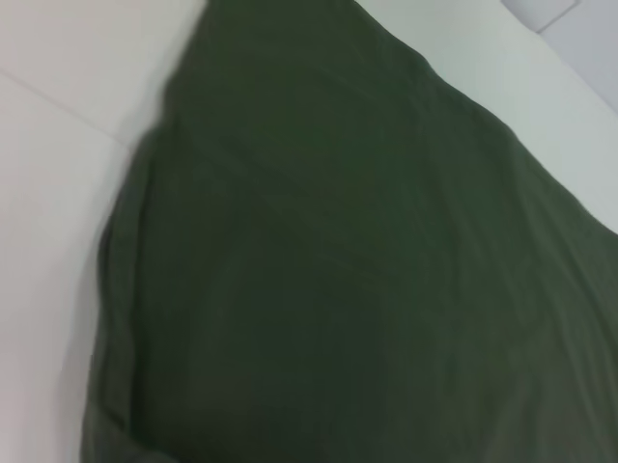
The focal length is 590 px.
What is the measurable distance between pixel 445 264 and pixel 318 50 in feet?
0.57

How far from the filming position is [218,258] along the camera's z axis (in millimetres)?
271

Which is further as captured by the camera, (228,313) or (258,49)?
(258,49)

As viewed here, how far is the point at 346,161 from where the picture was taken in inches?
14.68

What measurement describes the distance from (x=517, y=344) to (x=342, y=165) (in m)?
0.17

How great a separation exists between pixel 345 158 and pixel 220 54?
0.323 ft

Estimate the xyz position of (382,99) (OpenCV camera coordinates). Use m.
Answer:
(0.060, -0.101, 0.440)

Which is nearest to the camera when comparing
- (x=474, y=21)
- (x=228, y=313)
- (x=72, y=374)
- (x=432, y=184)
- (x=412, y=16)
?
(x=72, y=374)

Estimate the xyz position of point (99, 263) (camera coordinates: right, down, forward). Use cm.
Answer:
(-8.0, 1.2, 23.3)

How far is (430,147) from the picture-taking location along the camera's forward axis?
45.3 cm

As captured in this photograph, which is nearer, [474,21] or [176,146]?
[176,146]

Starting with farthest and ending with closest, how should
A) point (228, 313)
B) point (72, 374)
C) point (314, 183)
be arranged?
1. point (314, 183)
2. point (228, 313)
3. point (72, 374)

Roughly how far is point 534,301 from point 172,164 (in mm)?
296

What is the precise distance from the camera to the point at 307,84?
38.6 cm

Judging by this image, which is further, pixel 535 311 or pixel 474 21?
pixel 474 21

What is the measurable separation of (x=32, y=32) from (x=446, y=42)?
42.1 cm

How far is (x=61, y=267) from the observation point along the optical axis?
0.22 meters

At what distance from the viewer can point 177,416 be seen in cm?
22.2

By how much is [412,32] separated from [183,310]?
39.4 centimetres

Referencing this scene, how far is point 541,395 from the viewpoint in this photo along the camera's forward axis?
386 mm

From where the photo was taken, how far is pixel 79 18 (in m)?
0.29

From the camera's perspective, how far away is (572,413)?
0.40 metres

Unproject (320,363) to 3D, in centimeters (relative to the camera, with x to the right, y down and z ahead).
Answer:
(0.8, 6.1, 28.0)
